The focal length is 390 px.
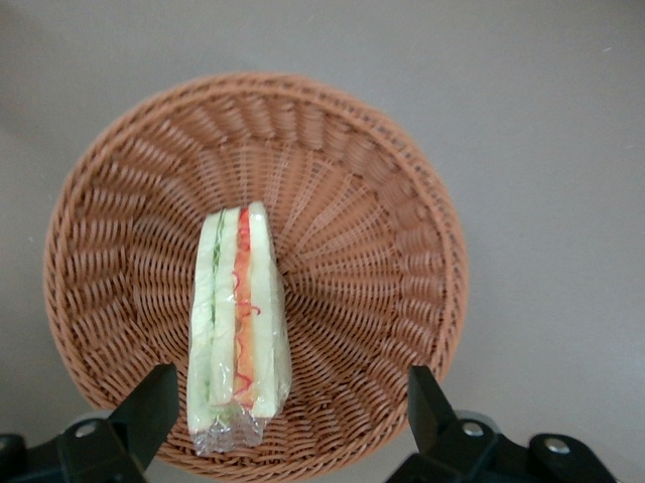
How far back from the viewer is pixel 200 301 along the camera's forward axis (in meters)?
0.242

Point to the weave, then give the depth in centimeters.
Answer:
[353,262], 30.7 centimeters

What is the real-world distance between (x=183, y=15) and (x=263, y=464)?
34.8 cm

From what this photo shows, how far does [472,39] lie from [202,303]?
11.10 inches

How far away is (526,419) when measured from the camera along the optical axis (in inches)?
13.73

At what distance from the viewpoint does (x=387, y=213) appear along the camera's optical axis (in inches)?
12.18

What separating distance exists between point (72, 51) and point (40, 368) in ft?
0.854

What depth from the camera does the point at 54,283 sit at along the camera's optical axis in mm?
270

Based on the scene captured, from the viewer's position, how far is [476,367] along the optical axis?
0.341 meters

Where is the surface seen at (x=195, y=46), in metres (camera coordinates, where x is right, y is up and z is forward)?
(-0.101, 0.155, 0.300)

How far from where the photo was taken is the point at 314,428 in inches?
12.11

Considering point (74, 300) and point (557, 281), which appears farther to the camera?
point (557, 281)

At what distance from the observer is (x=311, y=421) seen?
1.027 ft

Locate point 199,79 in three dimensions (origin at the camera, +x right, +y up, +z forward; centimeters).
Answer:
(-8.1, 10.8, 25.1)

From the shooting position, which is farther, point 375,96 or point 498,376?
point 498,376

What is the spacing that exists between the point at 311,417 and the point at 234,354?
0.425 feet

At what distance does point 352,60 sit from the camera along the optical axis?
0.304 m

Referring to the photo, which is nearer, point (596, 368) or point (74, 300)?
point (74, 300)
